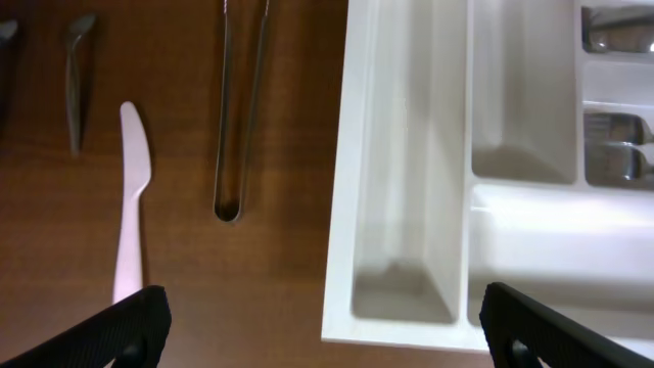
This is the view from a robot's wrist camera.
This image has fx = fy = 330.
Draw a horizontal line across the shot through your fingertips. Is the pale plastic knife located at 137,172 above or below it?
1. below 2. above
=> 2.
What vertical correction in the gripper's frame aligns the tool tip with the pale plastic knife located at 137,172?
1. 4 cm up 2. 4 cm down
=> 2.
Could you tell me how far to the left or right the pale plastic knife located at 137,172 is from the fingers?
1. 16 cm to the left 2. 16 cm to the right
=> 1.
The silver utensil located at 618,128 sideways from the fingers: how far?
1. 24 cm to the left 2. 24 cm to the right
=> 2.
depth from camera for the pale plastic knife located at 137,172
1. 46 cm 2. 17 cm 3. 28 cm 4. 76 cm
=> 3.
